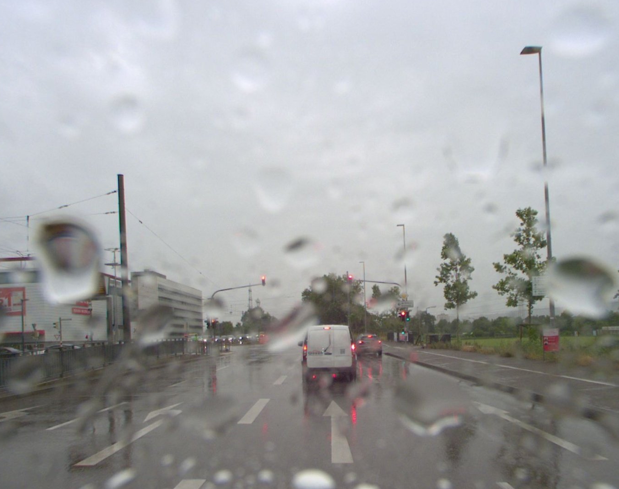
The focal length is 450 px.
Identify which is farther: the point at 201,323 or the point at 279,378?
the point at 201,323

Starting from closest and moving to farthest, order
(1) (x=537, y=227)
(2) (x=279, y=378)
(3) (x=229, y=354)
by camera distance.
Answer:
(2) (x=279, y=378) → (1) (x=537, y=227) → (3) (x=229, y=354)

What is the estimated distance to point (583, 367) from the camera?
43.2 feet

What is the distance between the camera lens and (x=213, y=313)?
39368 millimetres

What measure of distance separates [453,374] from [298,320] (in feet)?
19.7

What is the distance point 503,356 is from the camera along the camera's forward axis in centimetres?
1965

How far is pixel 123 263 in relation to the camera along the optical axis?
20740 mm

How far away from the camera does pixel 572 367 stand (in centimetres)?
1337

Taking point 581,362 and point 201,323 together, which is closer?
point 581,362

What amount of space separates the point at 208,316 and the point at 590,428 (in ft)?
117

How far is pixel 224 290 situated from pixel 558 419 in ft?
115

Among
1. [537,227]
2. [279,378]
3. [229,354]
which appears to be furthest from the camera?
[229,354]

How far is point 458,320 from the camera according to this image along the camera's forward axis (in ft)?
124

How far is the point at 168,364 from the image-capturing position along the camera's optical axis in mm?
21918

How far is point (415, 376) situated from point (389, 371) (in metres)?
2.33

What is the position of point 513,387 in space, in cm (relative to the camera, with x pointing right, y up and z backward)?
(503, -345, -1037)

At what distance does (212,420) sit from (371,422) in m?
2.79

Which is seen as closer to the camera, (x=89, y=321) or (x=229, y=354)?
(x=89, y=321)

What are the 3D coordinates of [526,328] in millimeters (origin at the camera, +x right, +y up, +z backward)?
(10396, -3968, -20615)

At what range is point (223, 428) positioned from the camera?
6967mm

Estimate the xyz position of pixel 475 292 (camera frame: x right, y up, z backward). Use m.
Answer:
(11.85, -3.40, -31.37)

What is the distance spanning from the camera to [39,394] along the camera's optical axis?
1176 cm

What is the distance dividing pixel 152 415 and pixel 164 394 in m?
3.05
